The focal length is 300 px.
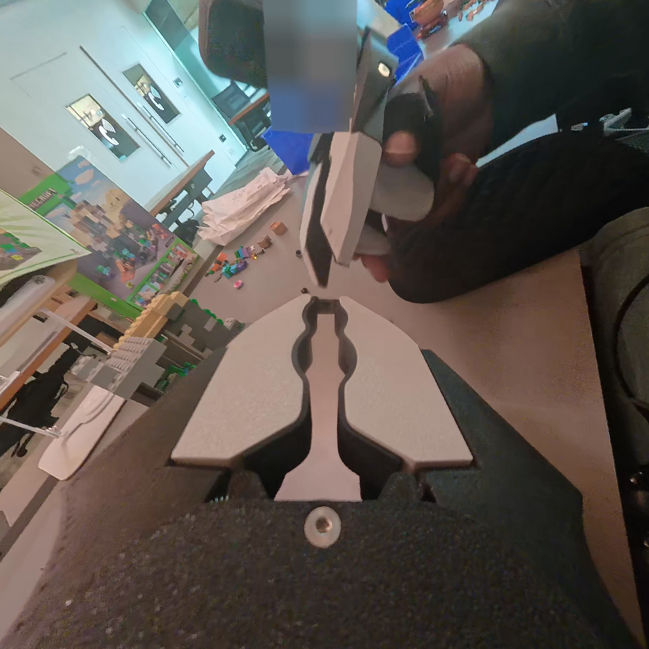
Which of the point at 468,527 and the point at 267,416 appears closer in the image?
the point at 468,527

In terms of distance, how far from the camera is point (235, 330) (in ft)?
1.214

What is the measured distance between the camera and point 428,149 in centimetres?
15.0

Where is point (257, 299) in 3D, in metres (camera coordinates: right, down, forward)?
(-0.091, -0.035, 0.406)

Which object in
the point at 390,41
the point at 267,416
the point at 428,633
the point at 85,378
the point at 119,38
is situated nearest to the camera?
the point at 428,633

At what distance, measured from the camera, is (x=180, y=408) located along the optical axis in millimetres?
74

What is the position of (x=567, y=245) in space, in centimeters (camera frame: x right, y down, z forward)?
(15.8, -5.2, 19.3)

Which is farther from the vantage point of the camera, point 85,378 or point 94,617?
point 85,378

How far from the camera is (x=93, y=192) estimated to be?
562 millimetres

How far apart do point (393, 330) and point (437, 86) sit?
161 millimetres

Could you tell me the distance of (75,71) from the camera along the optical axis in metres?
4.025

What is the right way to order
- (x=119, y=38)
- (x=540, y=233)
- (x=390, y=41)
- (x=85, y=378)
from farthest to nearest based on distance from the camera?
(x=119, y=38), (x=390, y=41), (x=85, y=378), (x=540, y=233)

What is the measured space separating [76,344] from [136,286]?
3.966ft

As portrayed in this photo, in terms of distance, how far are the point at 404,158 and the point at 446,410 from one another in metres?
0.123

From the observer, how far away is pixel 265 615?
0.041 m

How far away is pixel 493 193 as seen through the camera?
239mm

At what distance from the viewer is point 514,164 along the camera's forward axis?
24.6 centimetres

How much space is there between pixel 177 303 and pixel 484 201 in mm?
306

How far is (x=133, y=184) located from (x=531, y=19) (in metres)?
5.637

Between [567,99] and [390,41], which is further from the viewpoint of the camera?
[390,41]

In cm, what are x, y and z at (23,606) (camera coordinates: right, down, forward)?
(-28.4, 26.5, 28.9)

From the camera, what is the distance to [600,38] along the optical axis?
174mm

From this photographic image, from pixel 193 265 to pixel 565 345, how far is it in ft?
2.276
